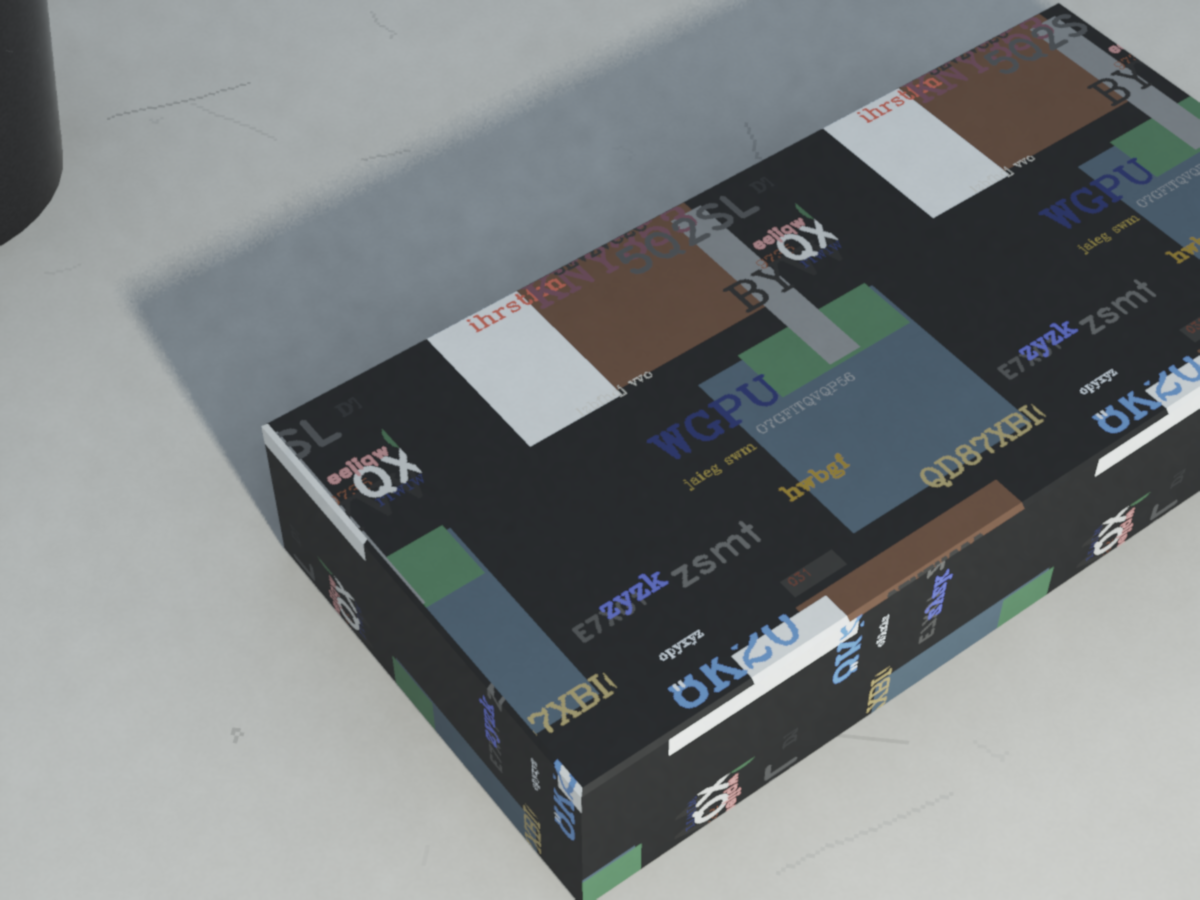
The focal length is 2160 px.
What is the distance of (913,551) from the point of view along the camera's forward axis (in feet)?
1.10

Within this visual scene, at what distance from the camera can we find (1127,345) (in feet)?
1.19

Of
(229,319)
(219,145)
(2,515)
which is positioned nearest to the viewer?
(2,515)

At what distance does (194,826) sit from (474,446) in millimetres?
75

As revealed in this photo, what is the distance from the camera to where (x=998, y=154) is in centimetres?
39.5

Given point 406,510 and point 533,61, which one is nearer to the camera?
point 406,510

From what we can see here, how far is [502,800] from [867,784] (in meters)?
0.06

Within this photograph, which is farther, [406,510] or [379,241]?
[379,241]

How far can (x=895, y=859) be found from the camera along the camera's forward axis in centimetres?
34.0

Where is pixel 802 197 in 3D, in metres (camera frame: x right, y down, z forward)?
(0.036, -0.045, 0.388)

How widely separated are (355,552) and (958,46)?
200 millimetres

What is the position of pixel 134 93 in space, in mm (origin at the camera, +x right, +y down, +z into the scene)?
(-99, -76, 459)

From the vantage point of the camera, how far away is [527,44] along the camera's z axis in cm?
46.9

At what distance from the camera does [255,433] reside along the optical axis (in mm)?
397

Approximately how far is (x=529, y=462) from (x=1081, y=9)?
0.20 meters

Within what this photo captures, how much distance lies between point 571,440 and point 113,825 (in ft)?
0.31

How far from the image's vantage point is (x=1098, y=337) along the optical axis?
0.36 metres

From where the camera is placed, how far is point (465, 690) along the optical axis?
13.00 inches

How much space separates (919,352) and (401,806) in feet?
0.37

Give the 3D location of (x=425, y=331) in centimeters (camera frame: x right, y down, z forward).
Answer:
(-3.3, -2.3, 41.4)

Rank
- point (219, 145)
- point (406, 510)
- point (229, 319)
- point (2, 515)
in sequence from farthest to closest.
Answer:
point (219, 145) → point (229, 319) → point (2, 515) → point (406, 510)

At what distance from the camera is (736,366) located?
14.22 inches

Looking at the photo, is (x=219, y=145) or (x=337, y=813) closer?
(x=337, y=813)
